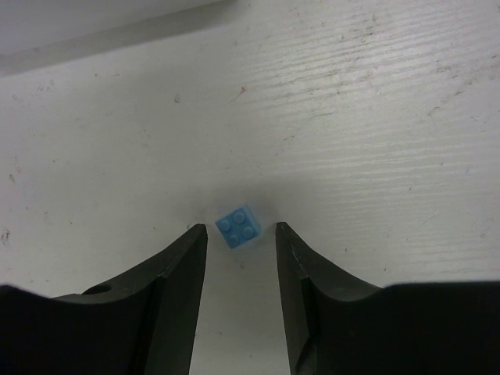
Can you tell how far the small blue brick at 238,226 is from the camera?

about 14.6 centimetres

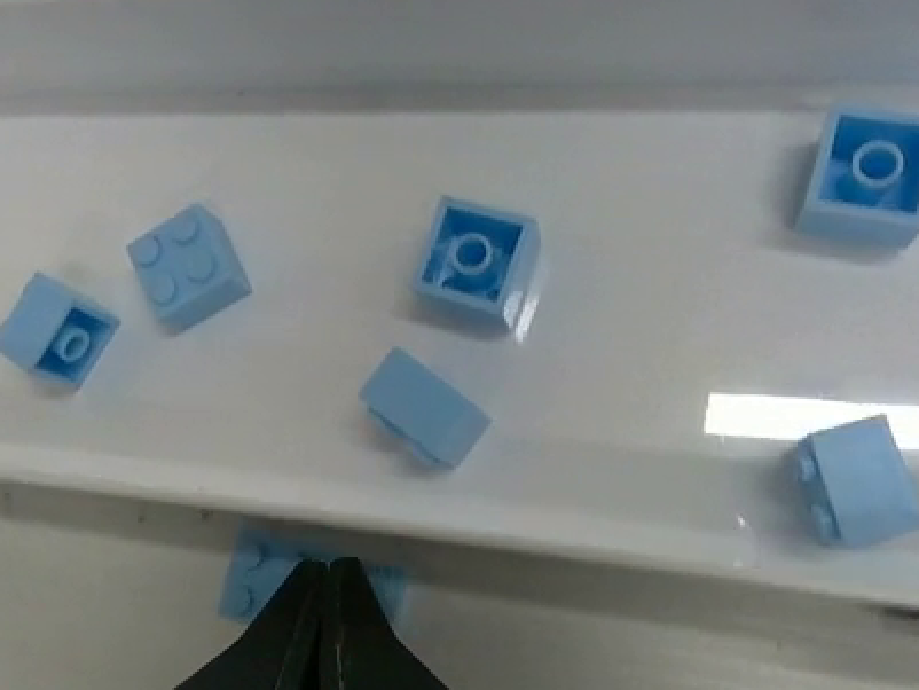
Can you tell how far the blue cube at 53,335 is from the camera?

about 16.1 centimetres

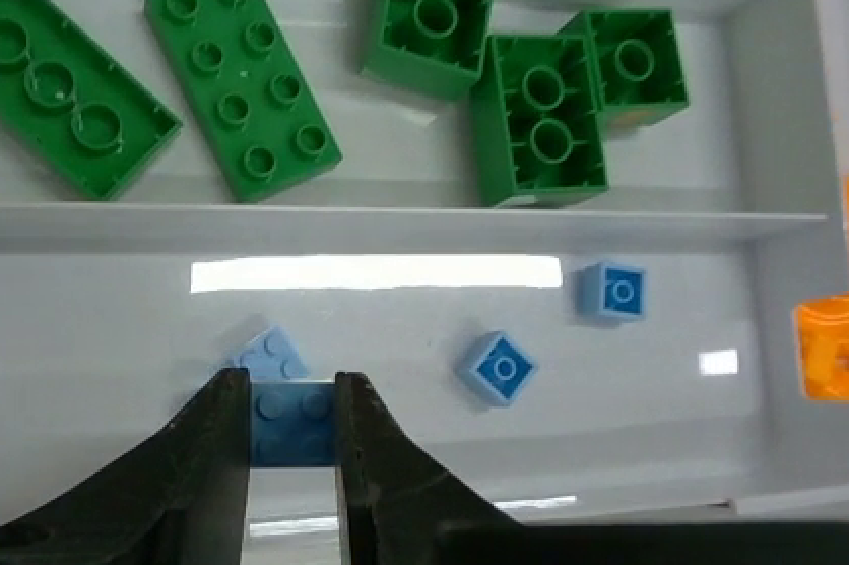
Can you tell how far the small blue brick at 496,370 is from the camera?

about 22.5 centimetres

